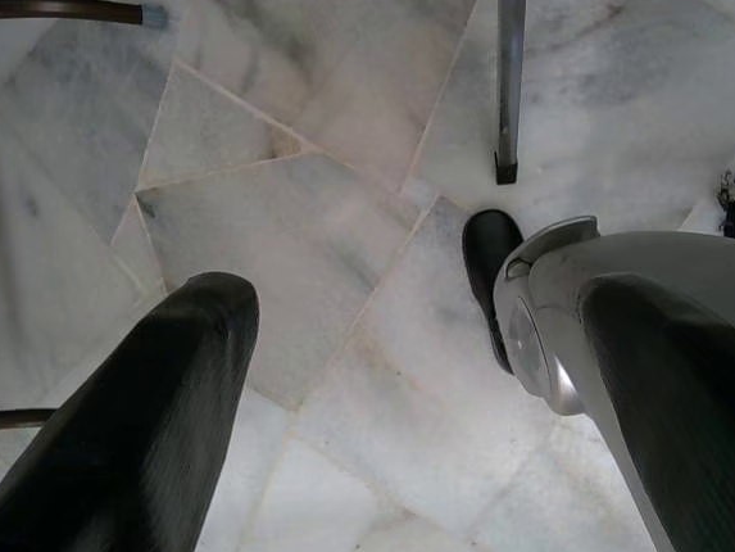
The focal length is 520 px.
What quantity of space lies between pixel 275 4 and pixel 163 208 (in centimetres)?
28.0

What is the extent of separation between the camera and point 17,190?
2.248 ft

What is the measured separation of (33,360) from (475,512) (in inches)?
24.68

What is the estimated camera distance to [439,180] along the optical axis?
1.950ft

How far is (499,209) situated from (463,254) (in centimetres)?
6.6

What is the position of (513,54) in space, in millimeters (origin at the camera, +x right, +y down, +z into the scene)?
(120, -182, 417)

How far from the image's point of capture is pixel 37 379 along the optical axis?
0.73 m

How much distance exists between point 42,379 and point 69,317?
104 millimetres

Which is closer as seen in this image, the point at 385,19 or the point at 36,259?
the point at 385,19

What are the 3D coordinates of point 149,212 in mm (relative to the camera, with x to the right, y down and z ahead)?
(-274, -80, 660)

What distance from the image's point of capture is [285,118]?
0.61m

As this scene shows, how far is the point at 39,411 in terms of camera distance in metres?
0.61

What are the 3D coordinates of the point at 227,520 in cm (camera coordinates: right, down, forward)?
(-19.0, 33.2, 71.5)

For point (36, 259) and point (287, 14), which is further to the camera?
point (36, 259)

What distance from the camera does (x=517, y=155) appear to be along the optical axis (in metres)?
0.58

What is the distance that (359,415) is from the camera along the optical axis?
65.8 cm

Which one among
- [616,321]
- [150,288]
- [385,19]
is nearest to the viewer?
[616,321]

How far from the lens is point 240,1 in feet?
1.96

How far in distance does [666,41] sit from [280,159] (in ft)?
1.47

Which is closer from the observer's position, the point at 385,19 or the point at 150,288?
the point at 385,19

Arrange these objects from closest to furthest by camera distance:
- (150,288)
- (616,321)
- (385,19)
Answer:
(616,321) → (385,19) → (150,288)

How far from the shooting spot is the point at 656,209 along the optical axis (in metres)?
0.56

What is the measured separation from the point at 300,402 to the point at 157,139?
0.37m
